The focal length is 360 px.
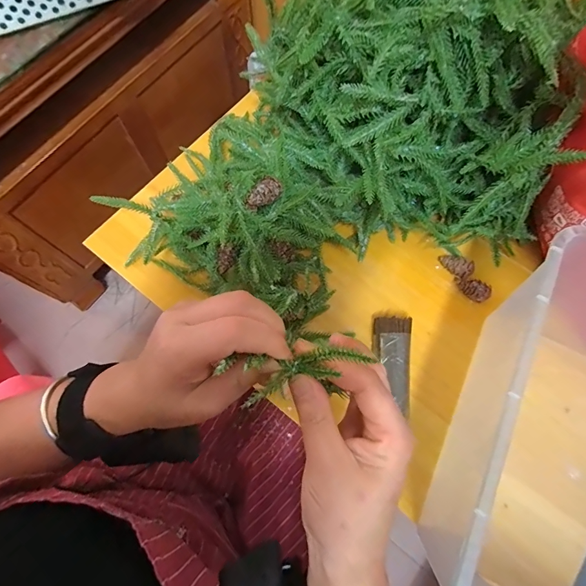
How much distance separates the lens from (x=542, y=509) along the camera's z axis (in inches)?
13.61

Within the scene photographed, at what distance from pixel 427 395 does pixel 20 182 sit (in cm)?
68.5

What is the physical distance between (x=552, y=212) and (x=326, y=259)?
22.5 cm

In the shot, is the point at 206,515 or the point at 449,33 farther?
the point at 206,515

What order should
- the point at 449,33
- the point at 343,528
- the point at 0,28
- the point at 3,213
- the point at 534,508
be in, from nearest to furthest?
1. the point at 343,528
2. the point at 449,33
3. the point at 534,508
4. the point at 0,28
5. the point at 3,213

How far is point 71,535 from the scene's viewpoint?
31.0 cm

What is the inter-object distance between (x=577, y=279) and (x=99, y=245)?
579 mm

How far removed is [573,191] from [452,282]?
0.139 metres

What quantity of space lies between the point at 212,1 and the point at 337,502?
88.9 cm

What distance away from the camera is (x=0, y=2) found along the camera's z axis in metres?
0.455

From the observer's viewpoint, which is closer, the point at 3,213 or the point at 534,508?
the point at 534,508

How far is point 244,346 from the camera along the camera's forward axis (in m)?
0.178

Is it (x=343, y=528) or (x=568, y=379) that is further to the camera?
(x=568, y=379)

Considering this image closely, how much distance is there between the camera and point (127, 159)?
0.748 metres

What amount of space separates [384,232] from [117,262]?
33.5 cm

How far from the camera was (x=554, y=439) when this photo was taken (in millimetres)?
366

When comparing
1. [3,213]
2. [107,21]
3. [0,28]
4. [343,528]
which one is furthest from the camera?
[3,213]

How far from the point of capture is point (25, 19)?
0.481 metres

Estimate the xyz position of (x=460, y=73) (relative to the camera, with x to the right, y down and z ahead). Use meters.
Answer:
(0.145, -0.191, 0.316)

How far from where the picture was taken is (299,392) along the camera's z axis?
0.196 m

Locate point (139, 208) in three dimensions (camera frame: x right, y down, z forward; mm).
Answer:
(-170, -93, 402)

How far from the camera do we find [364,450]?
19.5 centimetres

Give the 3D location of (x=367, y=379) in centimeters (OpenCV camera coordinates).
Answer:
(3.9, 4.5, 19.2)
